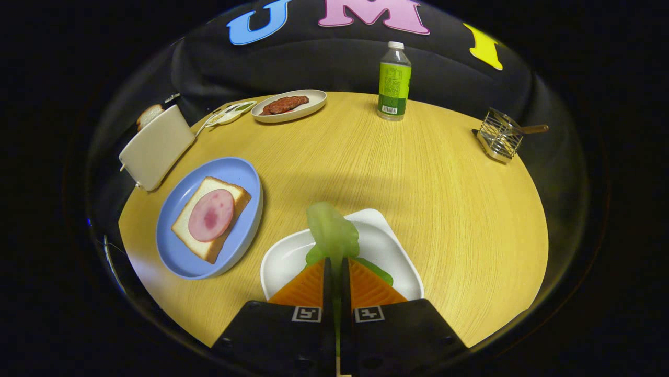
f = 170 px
### How far off is the small dish @ <229, 113> from the round pink ham slice @ <210, 215>?
447 mm.

### What distance separates the round pink ham slice @ <210, 215> from the camera?
164 mm.

### Depth of the white tray @ <394, 246> from the viewer?
155 mm.

### How far away from the viewer does the round wooden table @ <443, 209> sit?
193 mm.

### If I'm looking through this camera, how far away is the green-labelled bottle @ <394, 80>?
239 mm.

